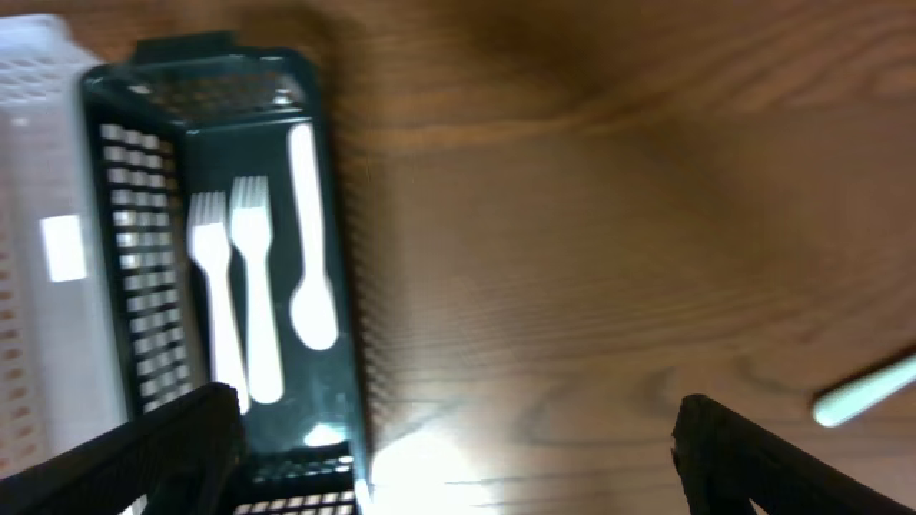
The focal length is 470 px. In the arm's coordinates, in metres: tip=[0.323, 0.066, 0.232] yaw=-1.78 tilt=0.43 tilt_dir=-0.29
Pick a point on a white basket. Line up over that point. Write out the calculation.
White basket: at (62, 398)
Spot straight below the gripper: (442, 303)
Gap right in the image ≈ -0.273 m
Gap up in the image ≈ -0.070 m
Image right, in the arm's axes = (cos(yaw), sin(yaw)) = (cos(-1.78), sin(-1.78)) = (-0.208, -0.978)
Image up, in the arm's axes = (-sin(yaw), cos(yaw)) = (0.978, -0.208)
Move = gap right * image right + gap up * image up = -0.273 * (-0.208, -0.978) + (-0.070) * (0.978, -0.208) = (-0.012, 0.282) m
Target = tip + move = (0.323, 0.066) + (-0.012, 0.282) = (0.311, 0.348) m
Distance to move = sqrt((-0.012)^2 + 0.282^2) = 0.282 m
Lined up already (within 0.02 m)? 0.282 >= 0.02, so no
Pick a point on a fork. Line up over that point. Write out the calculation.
Fork: at (249, 228)
Spot straight below the gripper: (442, 303)
Gap right in the image ≈ -0.134 m
Gap up in the image ≈ 0.053 m
Image right, in the arm's axes = (cos(yaw), sin(yaw)) = (cos(-1.78), sin(-1.78)) = (-0.208, -0.978)
Image up, in the arm's axes = (-sin(yaw), cos(yaw)) = (0.978, -0.208)
Move = gap right * image right + gap up * image up = -0.134 * (-0.208, -0.978) + 0.053 * (0.978, -0.208) = (0.080, 0.120) m
Target = tip + move = (0.323, 0.066) + (0.080, 0.120) = (0.403, 0.186) m
Distance to move = sqrt(0.080^2 + 0.120^2) = 0.144 m
Lined up already (within 0.02 m)? 0.144 >= 0.02, so no
